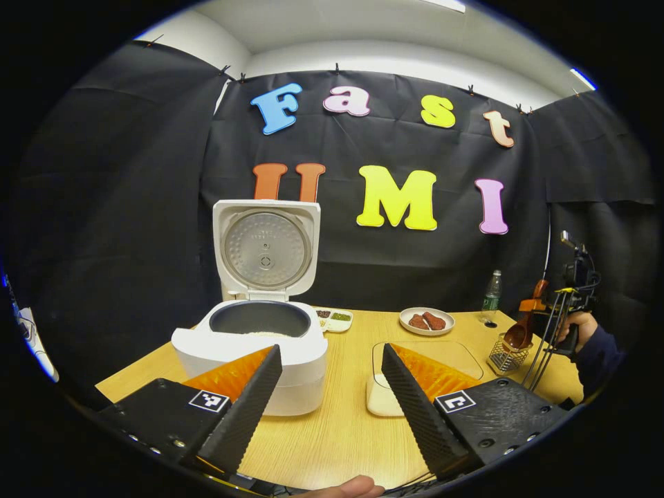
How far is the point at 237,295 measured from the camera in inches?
23.20

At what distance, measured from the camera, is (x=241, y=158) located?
0.867 metres

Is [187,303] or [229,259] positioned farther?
[187,303]

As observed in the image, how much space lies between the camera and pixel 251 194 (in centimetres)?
89.3

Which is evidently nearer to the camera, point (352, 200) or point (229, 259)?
point (229, 259)

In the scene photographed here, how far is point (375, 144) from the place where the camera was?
0.838m

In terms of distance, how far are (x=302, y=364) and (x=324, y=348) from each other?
4.2 cm

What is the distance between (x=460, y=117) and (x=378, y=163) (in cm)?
55.8

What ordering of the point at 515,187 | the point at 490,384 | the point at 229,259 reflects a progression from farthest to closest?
the point at 515,187 → the point at 229,259 → the point at 490,384

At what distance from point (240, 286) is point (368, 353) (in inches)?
14.38

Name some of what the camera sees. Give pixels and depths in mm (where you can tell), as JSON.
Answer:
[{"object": "white rice cooker", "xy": [252, 349]}, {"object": "clear container", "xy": [382, 398]}, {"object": "wire chopstick holder", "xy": [506, 357]}, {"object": "water bottle", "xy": [492, 295]}, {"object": "wooden spoon", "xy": [520, 333]}, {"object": "small condiment tray", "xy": [335, 317], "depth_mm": 701}]

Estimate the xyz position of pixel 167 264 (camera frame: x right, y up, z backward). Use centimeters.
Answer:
(-68.1, -6.8, -72.5)

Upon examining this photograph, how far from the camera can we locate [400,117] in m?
0.806

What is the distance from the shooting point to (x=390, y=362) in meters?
0.121

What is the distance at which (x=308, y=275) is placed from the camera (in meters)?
0.492

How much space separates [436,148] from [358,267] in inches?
27.50

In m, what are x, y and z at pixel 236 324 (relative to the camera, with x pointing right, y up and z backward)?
(-0.207, -0.182, -0.416)

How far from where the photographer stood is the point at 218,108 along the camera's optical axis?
819 mm
